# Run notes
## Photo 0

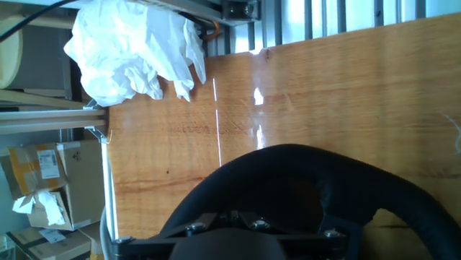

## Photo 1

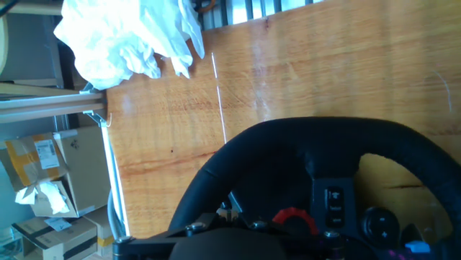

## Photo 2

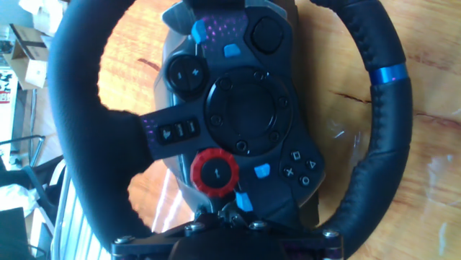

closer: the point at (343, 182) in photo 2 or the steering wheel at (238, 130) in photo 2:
the steering wheel at (238, 130) in photo 2
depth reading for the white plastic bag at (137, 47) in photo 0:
46.4 cm
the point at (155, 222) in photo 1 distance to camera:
57.6 cm
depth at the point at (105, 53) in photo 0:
48.7 cm
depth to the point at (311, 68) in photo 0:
39.9 cm
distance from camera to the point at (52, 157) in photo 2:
252.6 cm
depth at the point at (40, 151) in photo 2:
263.4 cm
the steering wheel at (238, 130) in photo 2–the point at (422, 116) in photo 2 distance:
19.8 cm
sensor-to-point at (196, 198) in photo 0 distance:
25.6 cm
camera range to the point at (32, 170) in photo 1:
132.1 cm
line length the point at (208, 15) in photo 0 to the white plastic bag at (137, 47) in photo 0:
12.5 cm
